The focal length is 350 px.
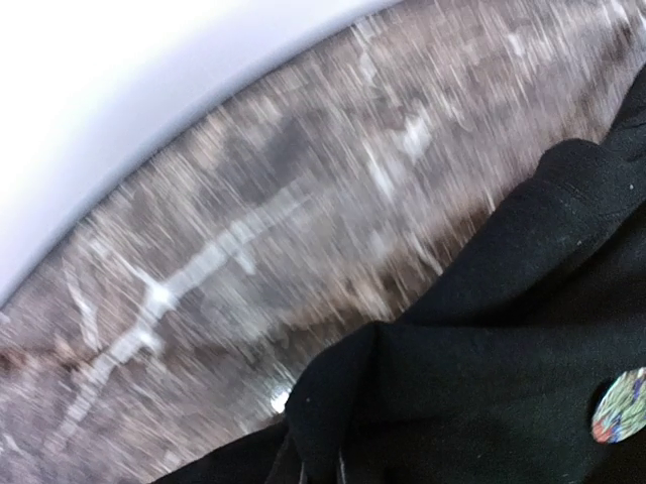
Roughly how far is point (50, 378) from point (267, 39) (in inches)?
11.39

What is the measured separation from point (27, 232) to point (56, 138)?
10.2 centimetres

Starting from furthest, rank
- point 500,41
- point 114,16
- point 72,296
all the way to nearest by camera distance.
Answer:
1. point 72,296
2. point 500,41
3. point 114,16

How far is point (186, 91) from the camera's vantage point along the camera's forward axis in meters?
0.204

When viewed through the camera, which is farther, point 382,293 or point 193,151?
point 193,151

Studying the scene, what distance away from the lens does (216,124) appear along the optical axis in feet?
0.654

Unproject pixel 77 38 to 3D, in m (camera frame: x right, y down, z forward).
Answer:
(-0.129, -0.111, 0.134)

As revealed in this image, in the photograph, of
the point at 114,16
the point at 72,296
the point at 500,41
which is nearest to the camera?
the point at 114,16

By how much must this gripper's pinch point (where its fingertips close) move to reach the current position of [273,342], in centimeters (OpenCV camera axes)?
(-2.2, -0.7, 6.6)

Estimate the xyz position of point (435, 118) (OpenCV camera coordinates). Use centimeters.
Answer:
(6.2, -6.4, 16.3)

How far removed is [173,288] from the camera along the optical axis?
0.591ft

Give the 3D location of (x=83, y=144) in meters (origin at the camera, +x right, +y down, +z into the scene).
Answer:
(-0.157, -0.067, 0.193)

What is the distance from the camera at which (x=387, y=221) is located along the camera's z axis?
0.157 m

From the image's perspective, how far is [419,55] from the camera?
174 mm

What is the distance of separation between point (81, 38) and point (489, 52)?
0.230m

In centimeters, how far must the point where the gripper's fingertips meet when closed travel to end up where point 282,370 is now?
6.4

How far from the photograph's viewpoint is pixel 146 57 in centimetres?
16.9

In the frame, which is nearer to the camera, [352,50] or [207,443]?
[207,443]

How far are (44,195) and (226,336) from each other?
18.4 cm

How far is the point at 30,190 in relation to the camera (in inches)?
7.61

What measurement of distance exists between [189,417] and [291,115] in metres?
0.175

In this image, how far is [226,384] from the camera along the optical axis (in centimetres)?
15.9

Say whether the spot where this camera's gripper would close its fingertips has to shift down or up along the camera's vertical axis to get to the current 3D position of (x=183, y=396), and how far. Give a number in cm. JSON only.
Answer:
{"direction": "down", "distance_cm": 2.8}

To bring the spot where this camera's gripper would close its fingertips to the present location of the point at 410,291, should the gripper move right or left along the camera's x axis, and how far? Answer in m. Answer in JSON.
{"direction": "right", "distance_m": 0.040}

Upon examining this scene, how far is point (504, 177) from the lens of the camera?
147mm

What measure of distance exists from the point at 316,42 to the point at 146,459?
0.922 ft
